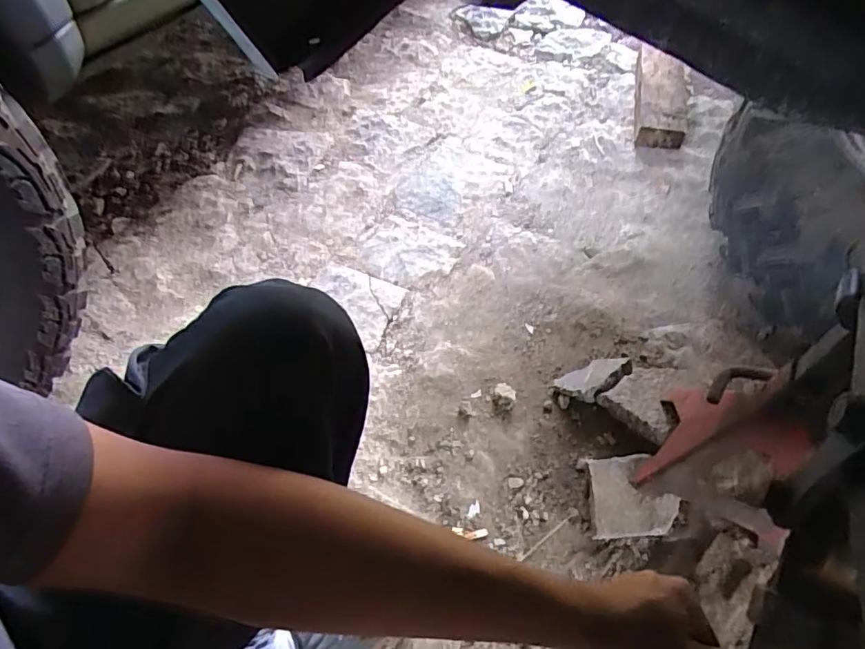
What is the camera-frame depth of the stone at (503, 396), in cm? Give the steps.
Edge pixels: (502, 382), (502, 414)
Real size across the view ≈ 4.8 cm
Size in the image = 414 - 382 = 32 px
Focal length ≈ 550 px
Depth = focal length * real size / size in the image = 550 * 4.8 / 32 = 82.5 cm
